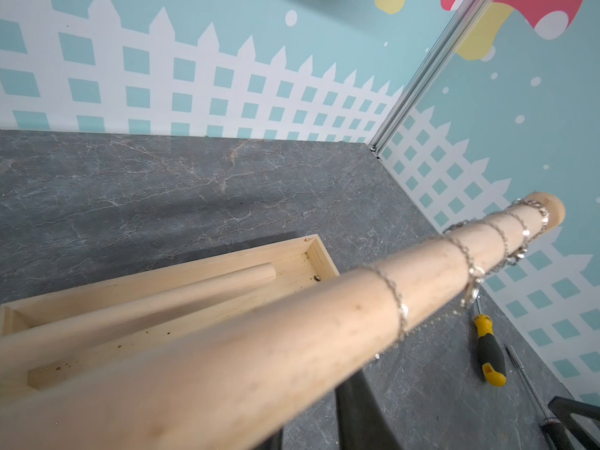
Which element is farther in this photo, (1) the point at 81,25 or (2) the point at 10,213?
(1) the point at 81,25

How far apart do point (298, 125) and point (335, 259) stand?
32.0cm

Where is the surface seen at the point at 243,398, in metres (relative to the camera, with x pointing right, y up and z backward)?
(-0.008, -0.024, -0.039)

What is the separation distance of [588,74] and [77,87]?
2.625 feet

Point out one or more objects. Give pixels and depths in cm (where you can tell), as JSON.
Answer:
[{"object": "necklace", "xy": [401, 309]}, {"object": "dowel rail", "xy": [254, 342]}, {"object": "screwdriver", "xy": [491, 351], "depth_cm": 38.6}]

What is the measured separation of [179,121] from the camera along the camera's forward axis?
1.423 ft

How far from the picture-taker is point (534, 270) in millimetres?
514

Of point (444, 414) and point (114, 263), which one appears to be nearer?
point (114, 263)

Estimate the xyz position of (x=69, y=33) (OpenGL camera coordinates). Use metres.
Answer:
(-0.268, 0.209, -0.294)

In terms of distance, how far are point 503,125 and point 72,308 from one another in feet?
2.432

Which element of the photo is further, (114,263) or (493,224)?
(114,263)

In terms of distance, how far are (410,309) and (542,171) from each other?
0.628m

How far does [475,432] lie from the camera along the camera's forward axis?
324mm

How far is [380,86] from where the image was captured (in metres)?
0.599

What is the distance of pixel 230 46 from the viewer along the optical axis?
38.2 centimetres

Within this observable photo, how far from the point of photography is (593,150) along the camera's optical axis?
0.423 metres

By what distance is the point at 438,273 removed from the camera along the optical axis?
2.73 inches

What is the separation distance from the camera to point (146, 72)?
35.7 centimetres
